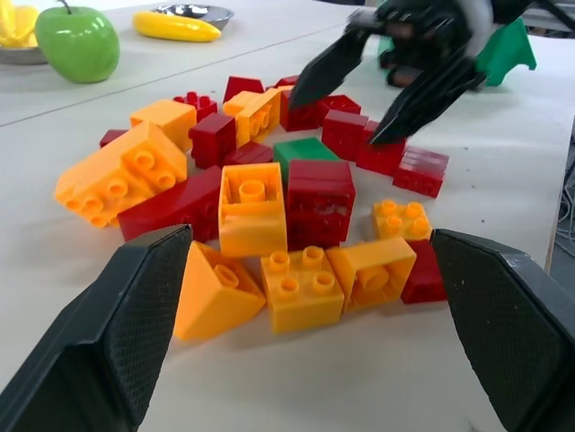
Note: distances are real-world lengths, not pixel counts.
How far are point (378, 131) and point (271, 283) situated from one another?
11.9cm

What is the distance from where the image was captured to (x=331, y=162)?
187 mm

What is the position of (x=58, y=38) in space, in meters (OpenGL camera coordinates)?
(-0.234, 0.184, -0.360)

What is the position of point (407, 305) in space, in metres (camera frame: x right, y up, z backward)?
(0.059, -0.043, -0.171)

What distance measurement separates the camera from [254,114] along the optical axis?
27.0cm

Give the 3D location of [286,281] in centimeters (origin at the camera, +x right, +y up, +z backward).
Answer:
(0.0, -2.8, -15.4)

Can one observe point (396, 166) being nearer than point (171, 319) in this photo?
No

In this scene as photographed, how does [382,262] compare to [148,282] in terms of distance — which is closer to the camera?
[148,282]

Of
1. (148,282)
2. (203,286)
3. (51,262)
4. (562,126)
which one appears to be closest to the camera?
(148,282)

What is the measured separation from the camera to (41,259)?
184mm

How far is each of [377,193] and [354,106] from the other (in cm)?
9.8

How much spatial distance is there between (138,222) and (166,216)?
0.013 metres

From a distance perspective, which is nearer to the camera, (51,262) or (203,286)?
(203,286)

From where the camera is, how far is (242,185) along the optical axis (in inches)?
7.18

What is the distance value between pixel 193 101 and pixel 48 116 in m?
0.143

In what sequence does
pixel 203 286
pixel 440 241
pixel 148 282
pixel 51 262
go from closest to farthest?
pixel 148 282 → pixel 440 241 → pixel 203 286 → pixel 51 262

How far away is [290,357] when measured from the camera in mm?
149

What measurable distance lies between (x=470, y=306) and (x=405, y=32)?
7.04 inches

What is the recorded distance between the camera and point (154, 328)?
0.074 m

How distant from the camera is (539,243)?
0.701ft

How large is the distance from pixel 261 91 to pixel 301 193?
18.5 cm

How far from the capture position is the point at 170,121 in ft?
0.825

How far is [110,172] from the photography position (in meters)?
0.176
